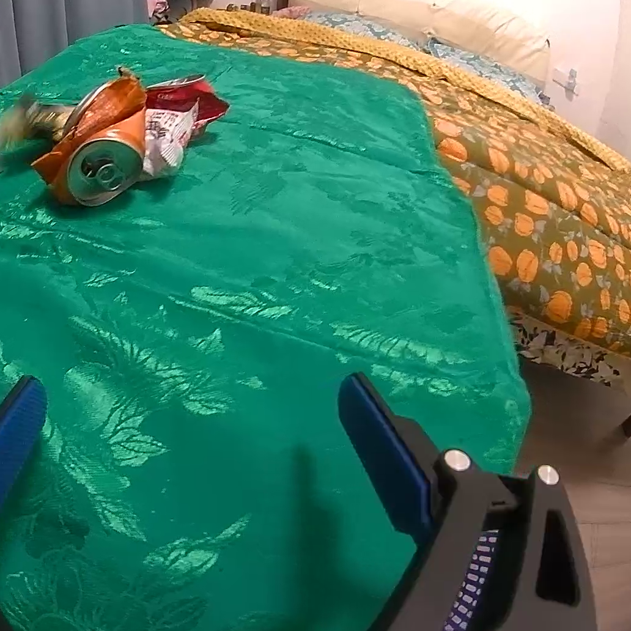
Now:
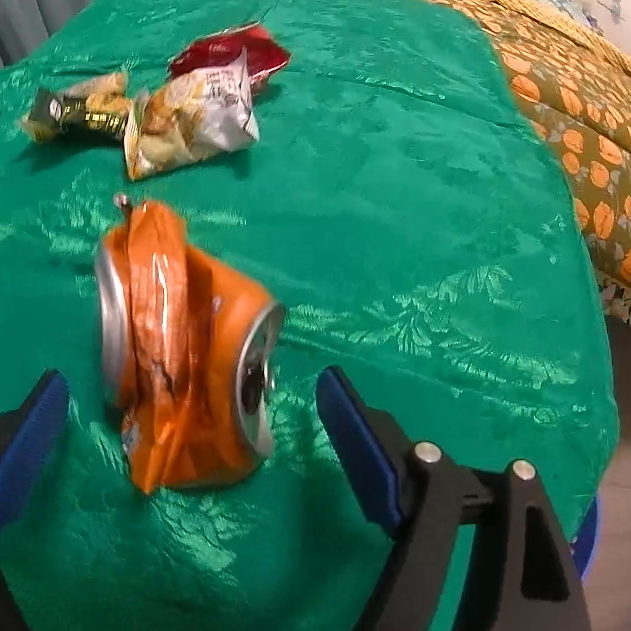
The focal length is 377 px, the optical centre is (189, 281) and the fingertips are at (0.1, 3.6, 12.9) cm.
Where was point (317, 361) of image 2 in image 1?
[211, 324]
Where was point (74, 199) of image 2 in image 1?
[26, 201]
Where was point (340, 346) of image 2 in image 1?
[235, 315]
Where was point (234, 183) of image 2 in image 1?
[160, 200]
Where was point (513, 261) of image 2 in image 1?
[409, 269]
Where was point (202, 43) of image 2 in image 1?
[152, 91]
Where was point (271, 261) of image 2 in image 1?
[183, 254]
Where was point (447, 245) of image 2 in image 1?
[345, 253]
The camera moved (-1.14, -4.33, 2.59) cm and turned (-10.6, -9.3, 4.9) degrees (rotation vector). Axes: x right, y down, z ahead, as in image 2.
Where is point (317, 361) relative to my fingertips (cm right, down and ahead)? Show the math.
Same point in image 1: (211, 324)
Lens distortion: small
Without the rotation = (211, 324) rotated by (10.6, 9.3, -4.9) degrees = (274, 249)
Parallax in y = 249 − 361 = -112 px
Pixels from centre = 249 − 281 = -32 px
Depth = (focal length × move down − pixels from centre × move ahead) / parallax = (377 × (-4.33) − (-32) × 2.59) / (-112) = (-1632.41 − (-82.88)) / (-112) = -1549.53 / (-112) = 13.8 cm
Right of the camera ≈ 4.9 cm
Down from the camera ≈ 3.1 cm
From the fingertips = (right, down, depth) − fingertips = (4.9, 3.1, 13.8) − (0.1, 3.6, 12.9) = (4.8, -0.5, 0.9) cm
Between the fingers? maybe
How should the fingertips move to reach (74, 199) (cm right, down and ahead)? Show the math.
Same point in image 1: (26, 201)
Lens distortion: large, but it mostly cancels out here
Without the rotation = (26, 201) rotated by (10.6, 9.3, -4.9) degrees = (79, 143)
Parallax in y = 143 − 199 = -56 px
Pixels from centre = 143 − 281 = -138 px
Depth = (focal length × move down − pixels from centre × move ahead) / parallax = (377 × (-4.33) − (-138) × 2.59) / (-56) = (-1632.41 − (-357.42)) / (-56) = -1274.99 / (-56) = 22.8 cm
Right of the camera ≈ -7.3 cm
Down from the camera ≈ -5.2 cm
From the fingertips = (right, down, depth) − fingertips = (-7.3, -5.2, 22.8) − (0.1, 3.6, 12.9) = (-7.4, -8.8, 9.9) cm
Between the fingers? no
